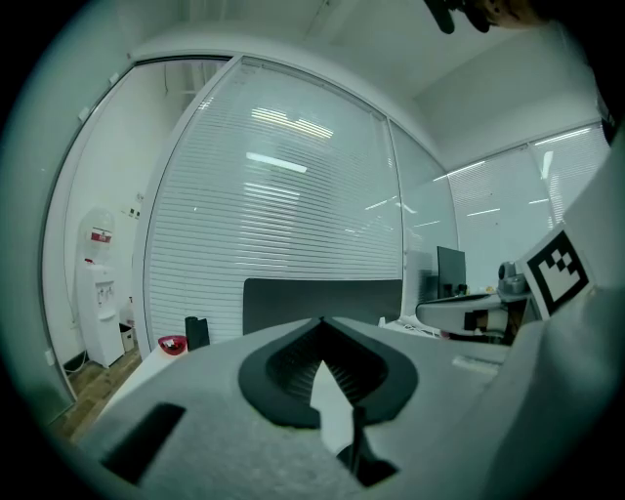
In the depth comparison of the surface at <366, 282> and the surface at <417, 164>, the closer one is the surface at <366, 282>.
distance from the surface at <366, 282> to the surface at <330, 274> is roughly 0.174 m
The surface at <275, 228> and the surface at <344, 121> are 0.793 m apart.
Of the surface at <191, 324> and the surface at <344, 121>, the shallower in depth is the surface at <191, 324>.
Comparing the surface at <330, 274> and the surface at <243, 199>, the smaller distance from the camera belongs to the surface at <243, 199>.
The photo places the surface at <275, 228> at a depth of 0.529 m.
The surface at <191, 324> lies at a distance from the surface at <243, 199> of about 0.445 m.
